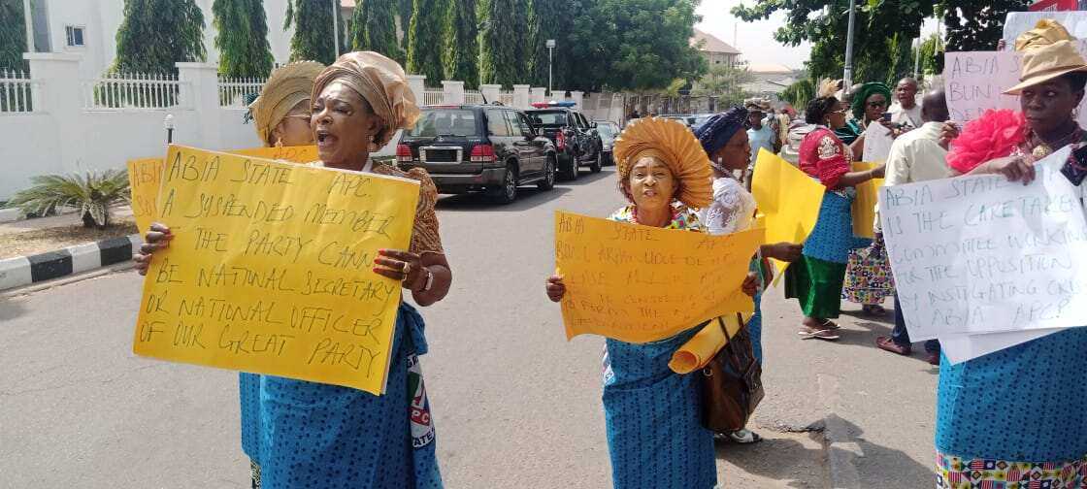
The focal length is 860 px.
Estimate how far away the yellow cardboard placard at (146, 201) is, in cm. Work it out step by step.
Opposite edges: (144, 158), (144, 234)
True size ~ 23.6 cm
Apparent size = 234 - 158 = 76 px
Depth = focal length * true size / apparent size = 860 * 23.6 / 76 = 267.1 cm
